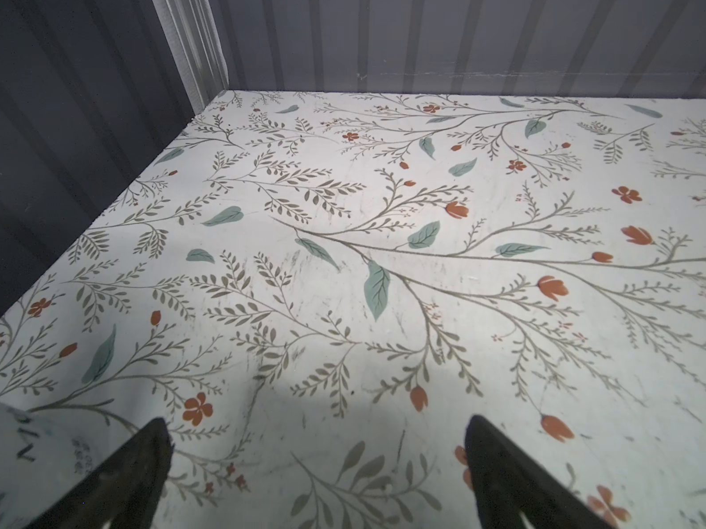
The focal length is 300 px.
How far to the side of the end effector does the sheet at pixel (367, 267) lie?
1: left: 35 millimetres 2: right: 35 millimetres
2
